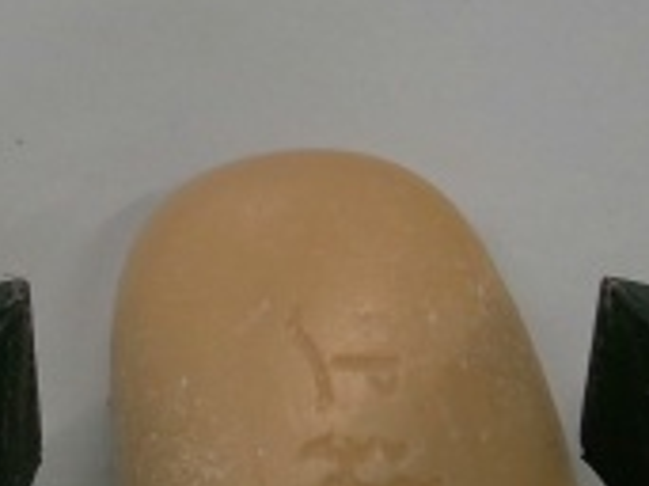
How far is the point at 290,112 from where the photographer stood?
0.153m

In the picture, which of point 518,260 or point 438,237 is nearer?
point 438,237

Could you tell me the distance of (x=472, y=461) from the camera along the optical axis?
3.93 inches

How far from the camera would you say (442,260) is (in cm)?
11.6

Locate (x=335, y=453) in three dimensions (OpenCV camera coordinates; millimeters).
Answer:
(1, 25, 97)

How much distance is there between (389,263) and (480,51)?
6.8 centimetres

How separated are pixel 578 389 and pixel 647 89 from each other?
64mm

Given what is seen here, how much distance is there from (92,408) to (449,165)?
75 mm

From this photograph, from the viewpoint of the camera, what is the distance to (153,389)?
0.340ft

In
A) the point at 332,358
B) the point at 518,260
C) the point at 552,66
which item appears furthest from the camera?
the point at 552,66

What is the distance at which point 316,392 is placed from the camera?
0.101 metres

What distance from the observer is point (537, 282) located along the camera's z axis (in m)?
0.141

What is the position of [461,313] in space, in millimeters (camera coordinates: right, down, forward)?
(18, 9, 111)

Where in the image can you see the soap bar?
(347,457)

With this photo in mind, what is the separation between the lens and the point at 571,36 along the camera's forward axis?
16.9cm

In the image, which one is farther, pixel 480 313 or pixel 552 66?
pixel 552 66

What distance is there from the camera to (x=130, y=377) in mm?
107

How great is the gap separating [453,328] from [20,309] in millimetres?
54
